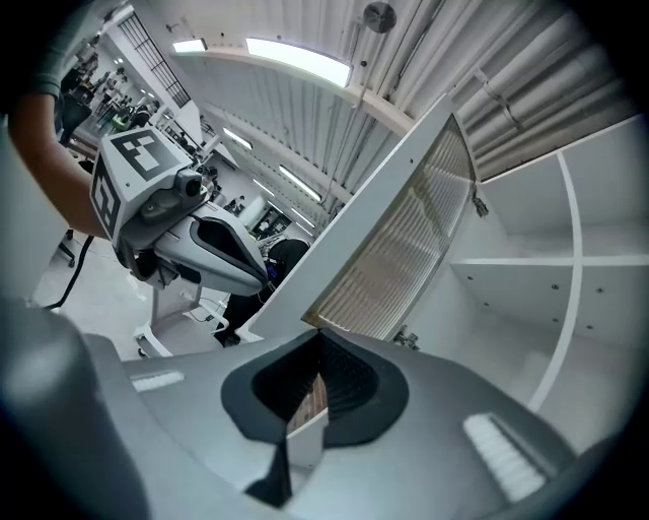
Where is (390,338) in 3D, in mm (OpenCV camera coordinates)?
(137, 167, 276)

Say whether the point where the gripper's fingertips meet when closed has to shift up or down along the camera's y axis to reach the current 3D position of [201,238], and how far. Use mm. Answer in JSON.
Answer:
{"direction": "up", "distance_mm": 72}

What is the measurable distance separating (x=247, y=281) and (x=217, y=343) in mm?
1268

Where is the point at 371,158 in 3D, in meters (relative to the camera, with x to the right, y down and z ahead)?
(0.635, -1.286, 1.779)

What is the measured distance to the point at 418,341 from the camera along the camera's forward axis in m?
0.269

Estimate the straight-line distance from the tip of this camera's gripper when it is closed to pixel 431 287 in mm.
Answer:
313

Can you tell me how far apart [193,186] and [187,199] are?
14 millimetres

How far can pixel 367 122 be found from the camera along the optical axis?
1.316m

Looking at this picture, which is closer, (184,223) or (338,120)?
(184,223)

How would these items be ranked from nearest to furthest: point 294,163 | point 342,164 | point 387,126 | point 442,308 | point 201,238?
point 201,238
point 442,308
point 387,126
point 342,164
point 294,163

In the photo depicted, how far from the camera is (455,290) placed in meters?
0.266

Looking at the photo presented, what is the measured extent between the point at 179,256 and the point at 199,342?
1.190 metres

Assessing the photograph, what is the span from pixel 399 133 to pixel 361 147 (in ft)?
2.541

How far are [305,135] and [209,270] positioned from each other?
9.304ft

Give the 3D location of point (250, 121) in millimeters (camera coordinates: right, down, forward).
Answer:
(-1580, -2947, 2519)

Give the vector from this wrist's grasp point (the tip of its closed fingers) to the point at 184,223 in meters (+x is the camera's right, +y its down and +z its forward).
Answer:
(-0.127, -0.084, 0.009)

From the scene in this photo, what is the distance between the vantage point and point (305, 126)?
75.85 inches

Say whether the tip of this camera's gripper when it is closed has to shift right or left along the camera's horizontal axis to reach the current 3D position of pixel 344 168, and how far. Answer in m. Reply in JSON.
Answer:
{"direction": "right", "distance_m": 0.347}

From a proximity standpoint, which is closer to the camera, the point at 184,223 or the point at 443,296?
the point at 184,223

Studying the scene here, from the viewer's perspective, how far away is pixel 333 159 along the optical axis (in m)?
2.290

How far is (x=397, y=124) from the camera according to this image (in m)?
0.969

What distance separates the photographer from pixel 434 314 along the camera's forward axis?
0.901 ft

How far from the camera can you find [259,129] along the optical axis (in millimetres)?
2639

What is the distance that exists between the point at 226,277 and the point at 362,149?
2.224 m

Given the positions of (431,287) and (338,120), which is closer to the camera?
(431,287)

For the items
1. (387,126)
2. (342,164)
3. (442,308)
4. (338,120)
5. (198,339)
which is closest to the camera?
(442,308)

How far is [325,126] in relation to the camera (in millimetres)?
1736
